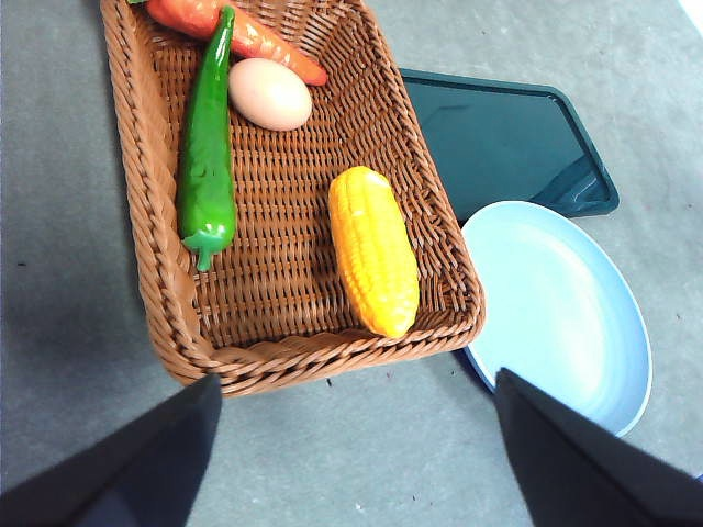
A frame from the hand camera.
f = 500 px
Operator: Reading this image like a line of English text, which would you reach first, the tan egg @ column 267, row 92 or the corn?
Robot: The tan egg
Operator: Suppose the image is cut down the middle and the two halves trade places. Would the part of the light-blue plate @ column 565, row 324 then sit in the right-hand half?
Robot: No
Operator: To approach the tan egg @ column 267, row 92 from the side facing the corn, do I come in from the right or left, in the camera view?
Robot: Right
